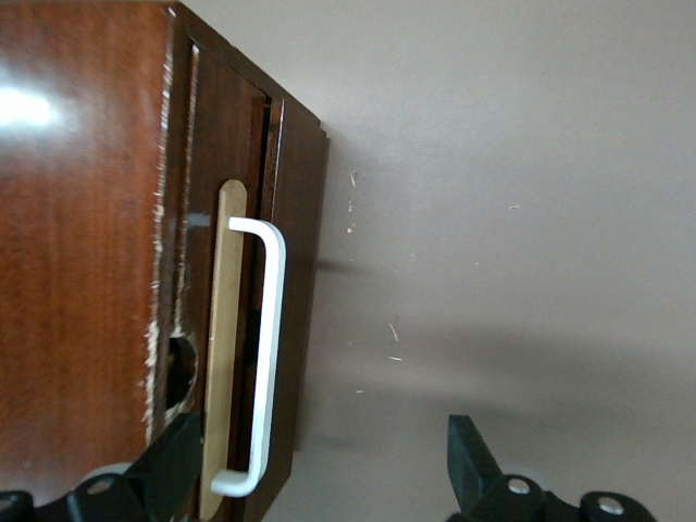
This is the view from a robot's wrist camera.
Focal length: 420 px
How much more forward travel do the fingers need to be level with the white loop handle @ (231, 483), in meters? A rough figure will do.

Approx. 0.07 meters

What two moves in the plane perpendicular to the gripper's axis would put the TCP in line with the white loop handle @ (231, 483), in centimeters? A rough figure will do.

6 centimeters left, 7 centimeters down

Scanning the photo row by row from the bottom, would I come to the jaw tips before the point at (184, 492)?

No

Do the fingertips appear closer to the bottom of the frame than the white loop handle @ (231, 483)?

No

